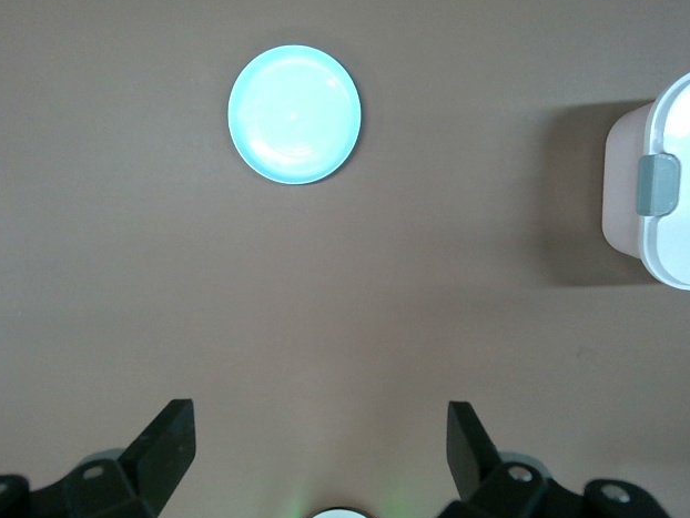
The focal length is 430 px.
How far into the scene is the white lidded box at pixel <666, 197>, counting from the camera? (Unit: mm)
454 mm

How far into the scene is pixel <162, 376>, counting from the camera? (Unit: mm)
690 mm

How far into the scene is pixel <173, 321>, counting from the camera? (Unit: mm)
673 mm

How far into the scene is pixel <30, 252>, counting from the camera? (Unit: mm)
665 mm

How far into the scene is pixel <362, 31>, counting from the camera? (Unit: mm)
588 mm

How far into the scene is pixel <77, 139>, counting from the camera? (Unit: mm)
632 mm

